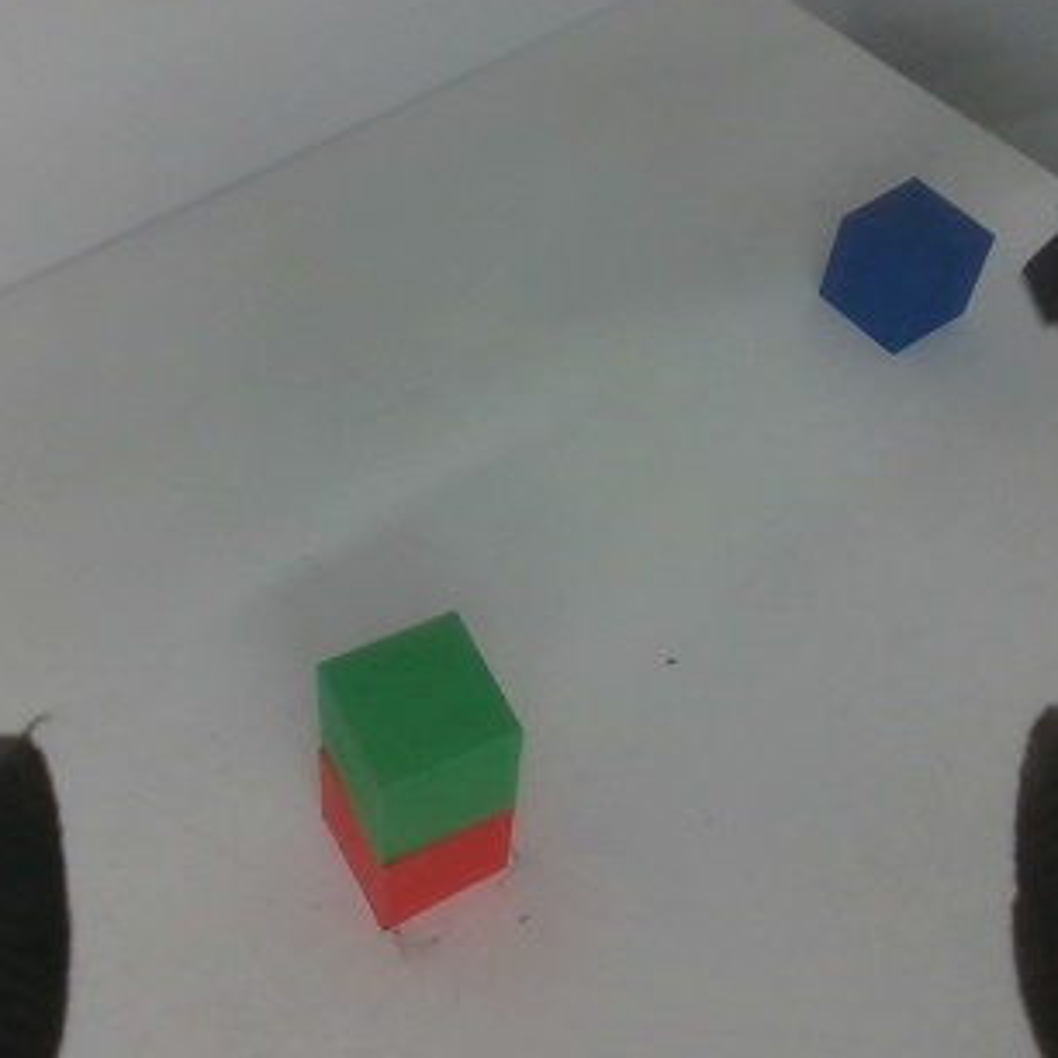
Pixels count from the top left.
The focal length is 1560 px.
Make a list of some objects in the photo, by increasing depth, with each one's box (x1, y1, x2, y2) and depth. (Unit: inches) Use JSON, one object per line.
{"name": "green cube", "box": [318, 612, 522, 864], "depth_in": 19.0}
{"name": "red cube", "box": [318, 750, 515, 930], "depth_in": 21.0}
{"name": "blue cube", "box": [819, 180, 992, 353], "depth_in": 27.5}

